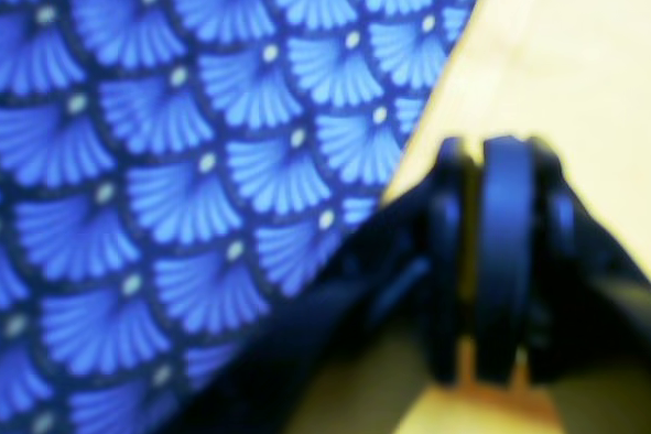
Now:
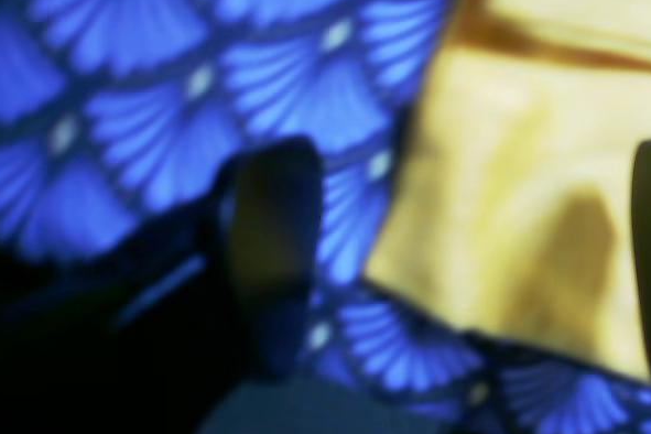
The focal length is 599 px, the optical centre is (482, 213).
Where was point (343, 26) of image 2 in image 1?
out of view
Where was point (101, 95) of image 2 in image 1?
out of view
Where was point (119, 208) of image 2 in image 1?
out of view
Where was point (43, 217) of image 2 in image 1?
out of view
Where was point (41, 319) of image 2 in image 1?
on the gripper
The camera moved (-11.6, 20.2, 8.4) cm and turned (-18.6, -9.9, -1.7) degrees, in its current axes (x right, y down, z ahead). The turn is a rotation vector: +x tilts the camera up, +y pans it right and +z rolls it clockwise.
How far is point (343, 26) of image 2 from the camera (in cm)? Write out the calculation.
Match in image 1: out of view, so can't triangulate
Depth ≈ 12.1 cm
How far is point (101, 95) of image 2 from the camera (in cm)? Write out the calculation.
Match in image 1: out of view, so can't triangulate
Depth ≈ 11.6 cm
